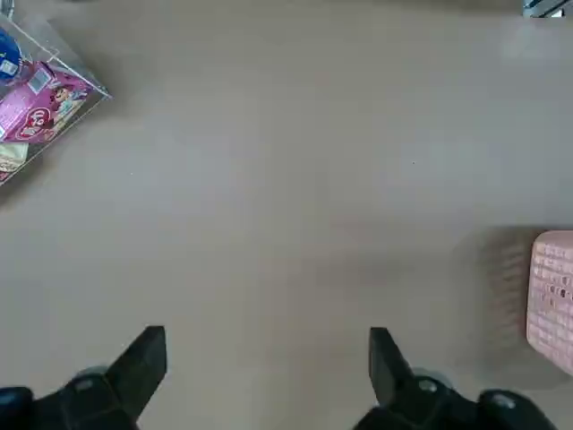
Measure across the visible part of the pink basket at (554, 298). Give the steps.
True size: about 23.0 cm
Edge pixels: (549, 230), (549, 359)
Size in the image = 359 - 230 = 129 px
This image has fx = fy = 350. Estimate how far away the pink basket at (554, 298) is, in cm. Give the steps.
Depth = focal length * true size / size in the image = 350 * 23.0 / 129 = 62.4 cm
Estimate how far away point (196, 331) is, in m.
0.640
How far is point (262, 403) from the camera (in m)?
0.658
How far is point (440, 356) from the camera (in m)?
0.667
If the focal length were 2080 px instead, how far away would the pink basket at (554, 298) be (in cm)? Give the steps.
Depth = focal length * true size / size in the image = 2080 * 23.0 / 129 = 370.9 cm
